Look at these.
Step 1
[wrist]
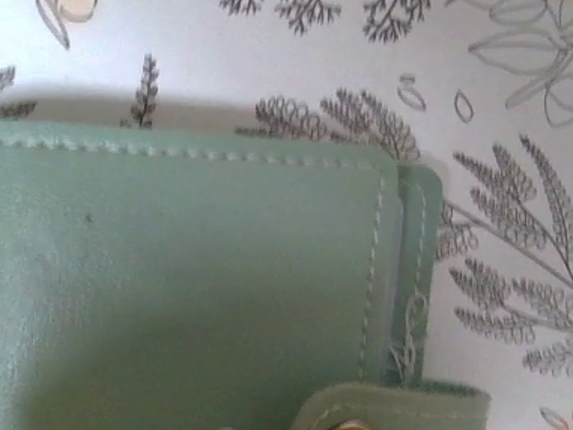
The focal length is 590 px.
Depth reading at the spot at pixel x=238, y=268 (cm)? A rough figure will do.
About 9 centimetres.
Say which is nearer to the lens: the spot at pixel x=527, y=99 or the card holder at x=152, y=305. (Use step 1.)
The card holder at x=152, y=305.
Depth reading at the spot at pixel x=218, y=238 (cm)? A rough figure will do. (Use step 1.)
About 9 centimetres.
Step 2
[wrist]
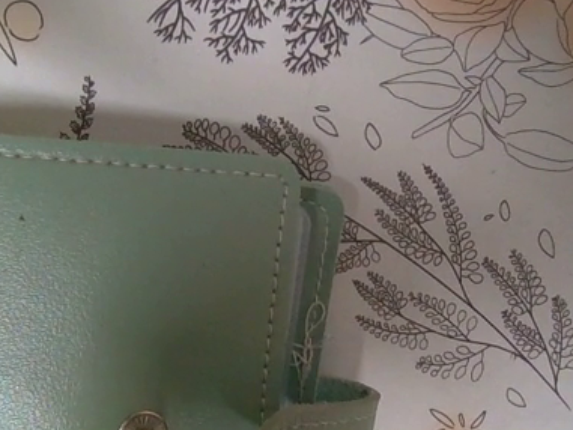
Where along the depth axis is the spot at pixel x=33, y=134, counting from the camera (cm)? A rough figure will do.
About 11 centimetres.
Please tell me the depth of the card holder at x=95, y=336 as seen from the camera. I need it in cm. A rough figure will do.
About 10 centimetres.
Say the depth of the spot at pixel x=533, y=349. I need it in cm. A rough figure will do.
About 14 centimetres.
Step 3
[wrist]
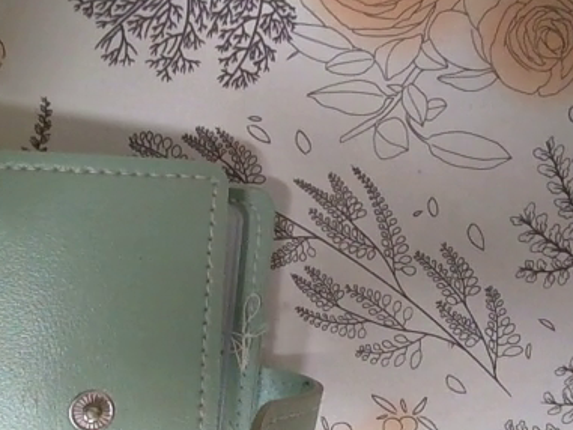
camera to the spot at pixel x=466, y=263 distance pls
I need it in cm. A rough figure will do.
About 14 centimetres.
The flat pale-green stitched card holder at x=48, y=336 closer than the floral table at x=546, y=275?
Yep.
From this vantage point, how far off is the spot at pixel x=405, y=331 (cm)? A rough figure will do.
About 14 centimetres.
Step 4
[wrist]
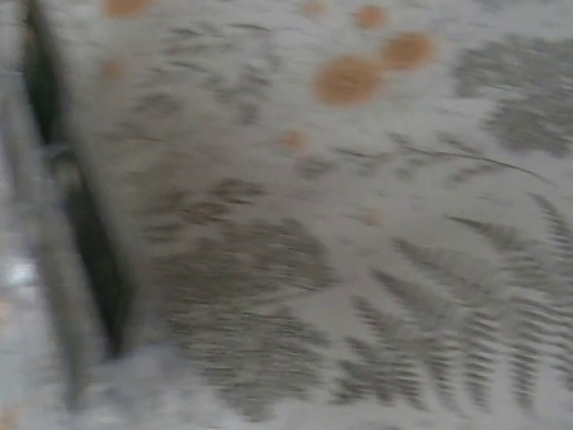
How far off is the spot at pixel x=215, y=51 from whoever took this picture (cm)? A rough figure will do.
About 39 centimetres.
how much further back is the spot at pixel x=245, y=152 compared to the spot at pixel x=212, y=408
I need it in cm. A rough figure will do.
About 8 centimetres.
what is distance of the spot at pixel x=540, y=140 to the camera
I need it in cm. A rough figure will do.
About 32 centimetres.
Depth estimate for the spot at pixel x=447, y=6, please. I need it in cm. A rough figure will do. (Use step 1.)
About 11 centimetres.
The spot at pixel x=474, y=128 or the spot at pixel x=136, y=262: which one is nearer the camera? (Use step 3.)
The spot at pixel x=136, y=262.
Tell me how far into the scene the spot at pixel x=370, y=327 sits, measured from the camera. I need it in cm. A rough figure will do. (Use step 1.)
About 10 centimetres.
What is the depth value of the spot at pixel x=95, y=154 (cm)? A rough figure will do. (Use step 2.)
About 10 centimetres.
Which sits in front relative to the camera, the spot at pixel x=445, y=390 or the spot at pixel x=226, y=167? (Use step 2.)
The spot at pixel x=226, y=167.
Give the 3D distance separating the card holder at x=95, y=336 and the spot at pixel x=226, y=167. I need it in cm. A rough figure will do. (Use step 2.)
About 4 centimetres.
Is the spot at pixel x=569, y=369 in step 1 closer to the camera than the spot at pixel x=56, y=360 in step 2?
Nope.
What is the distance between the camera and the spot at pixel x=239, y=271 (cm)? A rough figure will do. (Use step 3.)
About 13 centimetres.
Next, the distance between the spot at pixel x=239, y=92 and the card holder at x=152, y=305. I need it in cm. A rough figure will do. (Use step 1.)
About 4 centimetres.
